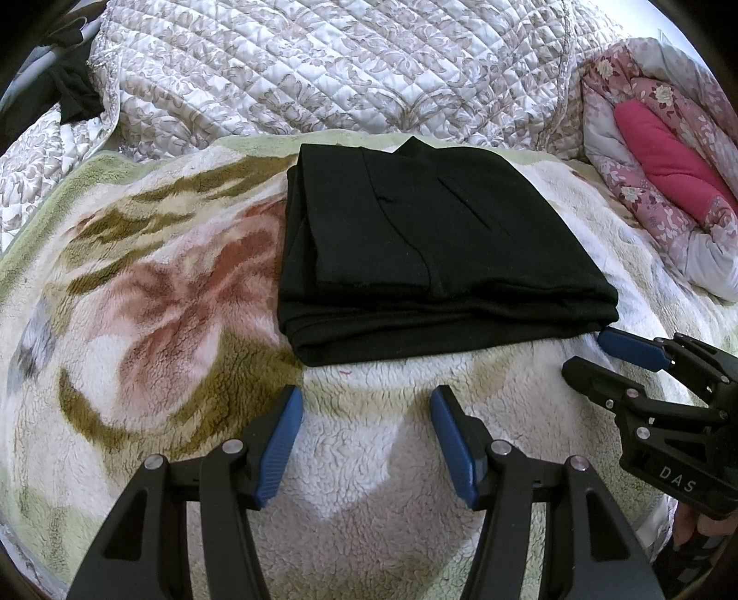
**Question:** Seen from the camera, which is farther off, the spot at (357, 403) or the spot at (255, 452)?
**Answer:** spot at (357, 403)

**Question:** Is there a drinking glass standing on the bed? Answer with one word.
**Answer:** No

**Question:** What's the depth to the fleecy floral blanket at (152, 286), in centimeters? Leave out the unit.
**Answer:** 16.5

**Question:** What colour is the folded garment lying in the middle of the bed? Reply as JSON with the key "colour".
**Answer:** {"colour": "black"}

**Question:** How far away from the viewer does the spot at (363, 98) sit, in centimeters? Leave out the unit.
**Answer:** 31.2

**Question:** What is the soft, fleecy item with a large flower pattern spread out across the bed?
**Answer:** It is a blanket.

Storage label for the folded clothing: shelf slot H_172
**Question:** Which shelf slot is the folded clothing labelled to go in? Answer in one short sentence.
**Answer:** The folded clothing should go in shelf slot H_172.

